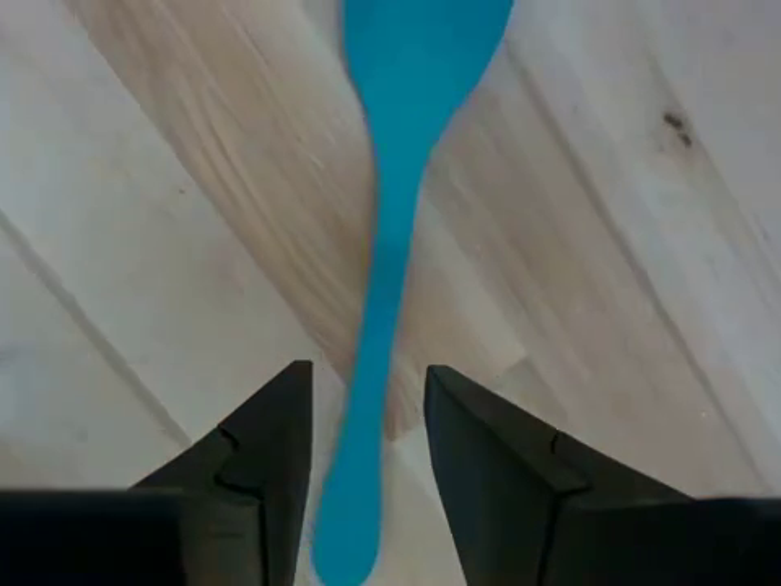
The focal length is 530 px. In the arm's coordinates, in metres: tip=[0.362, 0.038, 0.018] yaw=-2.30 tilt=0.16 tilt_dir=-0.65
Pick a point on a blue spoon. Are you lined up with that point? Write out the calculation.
Blue spoon: pixel (389, 244)
Where the gripper would land: (365, 348)
Offset right in the image ≈ 0.006 m
Offset up in the image ≈ 0.027 m
Image right, in the arm's axes = (cos(yaw), sin(yaw)) = (cos(-2.30), sin(-2.30)) = (-0.666, -0.746)
Image up, in the arm's axes = (-sin(yaw), cos(yaw)) = (0.746, -0.666)
Move = offset right × image right + offset up × image up = 0.006 × (-0.666, -0.746) + 0.027 × (0.746, -0.666) = (0.016, -0.022) m
Goal = tip + move = (0.362, 0.038) + (0.016, -0.022) = (0.378, 0.016) m
Length of the move = √(0.016² + (-0.022)²) = 0.027 m
Lined up (within 0.02 m)? 0.027 ≥ 0.02, so no
